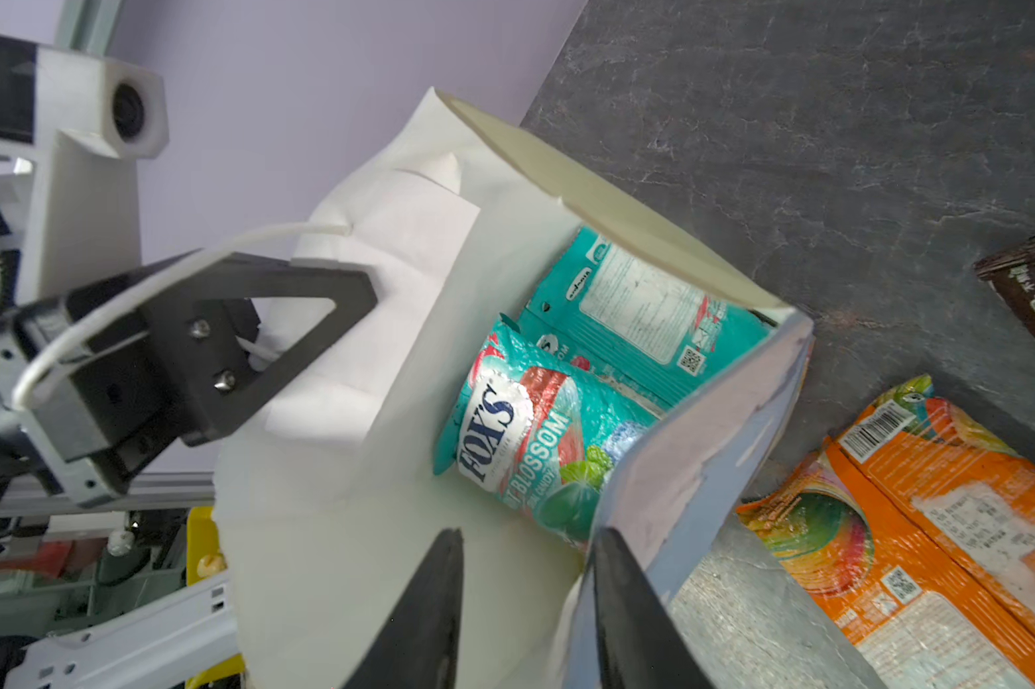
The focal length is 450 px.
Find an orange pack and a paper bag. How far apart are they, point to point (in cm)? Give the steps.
Orange pack: pixel (946, 646), depth ~ 20.2 cm
Paper bag: pixel (460, 212), depth ~ 18.6 cm
Gap across the image ~ 28.3 cm
Depth gap = 20.2 - 18.6 = 1.6 cm
Total distance = sqrt(gap across the image**2 + depth gap**2) = sqrt(28.3**2 + 1.6**2) = 28.3 cm
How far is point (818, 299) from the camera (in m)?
0.295
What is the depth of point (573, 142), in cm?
48.6
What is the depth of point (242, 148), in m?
0.466
